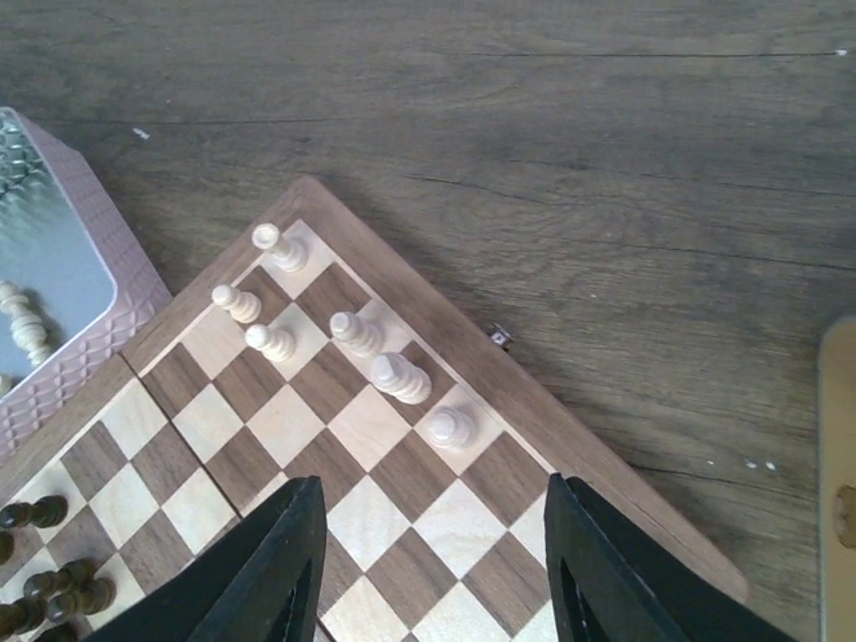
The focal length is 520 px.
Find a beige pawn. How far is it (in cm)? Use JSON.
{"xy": [242, 304], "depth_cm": 26.3}
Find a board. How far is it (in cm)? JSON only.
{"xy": [435, 538], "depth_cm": 23.0}
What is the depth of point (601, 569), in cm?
6.6
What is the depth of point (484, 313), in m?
0.278
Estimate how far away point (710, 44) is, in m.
0.294
